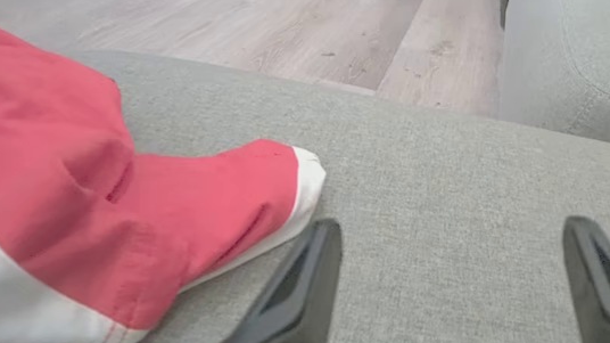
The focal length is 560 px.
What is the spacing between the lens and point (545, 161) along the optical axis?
1.010ft

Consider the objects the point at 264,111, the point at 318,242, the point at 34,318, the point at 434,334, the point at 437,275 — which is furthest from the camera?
the point at 264,111

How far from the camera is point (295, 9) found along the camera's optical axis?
5.305 ft

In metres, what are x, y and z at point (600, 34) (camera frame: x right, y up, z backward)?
(0.362, 0.173, -0.633)

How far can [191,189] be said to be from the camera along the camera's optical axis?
0.226 metres

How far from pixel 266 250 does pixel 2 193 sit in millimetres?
89

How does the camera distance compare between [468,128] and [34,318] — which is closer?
[34,318]

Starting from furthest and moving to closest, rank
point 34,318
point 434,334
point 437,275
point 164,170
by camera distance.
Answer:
point 164,170, point 437,275, point 434,334, point 34,318

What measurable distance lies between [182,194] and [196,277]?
0.123ft

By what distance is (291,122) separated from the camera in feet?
1.077

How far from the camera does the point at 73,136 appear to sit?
218 mm

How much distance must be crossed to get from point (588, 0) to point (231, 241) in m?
0.755

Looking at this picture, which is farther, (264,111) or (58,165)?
(264,111)

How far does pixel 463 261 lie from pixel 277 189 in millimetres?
81

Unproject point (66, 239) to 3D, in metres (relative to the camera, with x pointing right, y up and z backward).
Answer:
(-0.063, -0.019, -0.171)

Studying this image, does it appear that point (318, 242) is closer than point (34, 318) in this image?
Yes

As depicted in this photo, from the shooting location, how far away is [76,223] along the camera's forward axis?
0.174 m

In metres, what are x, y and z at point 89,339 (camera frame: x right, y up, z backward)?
(-0.059, -0.047, -0.172)

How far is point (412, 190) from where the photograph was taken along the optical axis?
267 mm

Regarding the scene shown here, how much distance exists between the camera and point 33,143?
22.5 cm

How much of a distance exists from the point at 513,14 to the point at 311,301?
4.137 feet

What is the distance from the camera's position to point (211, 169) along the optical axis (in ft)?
0.818

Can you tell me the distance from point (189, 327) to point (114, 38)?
1.244m
